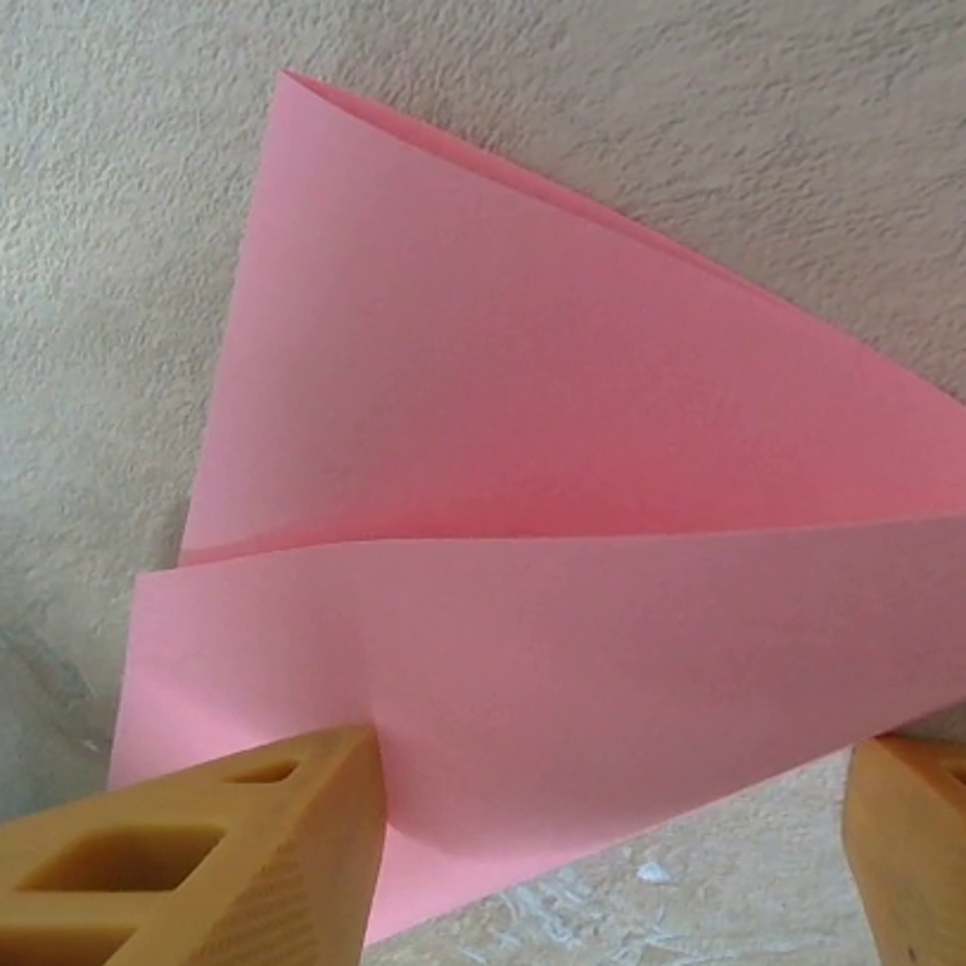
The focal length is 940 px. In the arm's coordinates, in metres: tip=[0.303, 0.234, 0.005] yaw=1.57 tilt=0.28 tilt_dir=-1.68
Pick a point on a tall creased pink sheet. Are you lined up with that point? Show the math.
Tall creased pink sheet: pixel (558, 509)
Where the gripper would land: (630, 768)
Error right in the picture: about -0.006 m
Error up in the picture: about 0.029 m
Picture right, in the arm's axes = (cos(yaw), sin(yaw)) = (cos(1.57), sin(1.57)) = (0.001, 1.000)
Picture up, in the arm's axes = (-sin(yaw), cos(yaw)) = (-1.000, 0.001)
Move = error right * picture right + error up * picture up = -0.006 * (0.001, 1.000) + 0.029 * (-1.000, 0.001) = (-0.029, -0.006) m
New position = tip + move = (0.303, 0.234) + (-0.029, -0.006) = (0.274, 0.228) m
Length of the move = sqrt((-0.029)^2 + (-0.006)^2) = 0.030 m
Lined up (within 0.02 m)? 0.030 >= 0.02, so no
